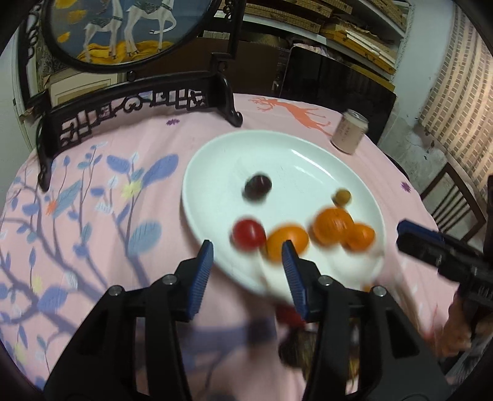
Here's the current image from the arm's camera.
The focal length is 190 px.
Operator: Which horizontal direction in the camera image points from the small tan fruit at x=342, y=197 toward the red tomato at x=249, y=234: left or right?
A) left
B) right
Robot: A) left
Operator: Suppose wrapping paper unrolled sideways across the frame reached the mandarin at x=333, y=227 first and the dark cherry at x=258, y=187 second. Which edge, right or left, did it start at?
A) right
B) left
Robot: A) right
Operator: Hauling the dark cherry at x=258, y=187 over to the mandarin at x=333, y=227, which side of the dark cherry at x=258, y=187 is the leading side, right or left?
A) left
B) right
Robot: B) right
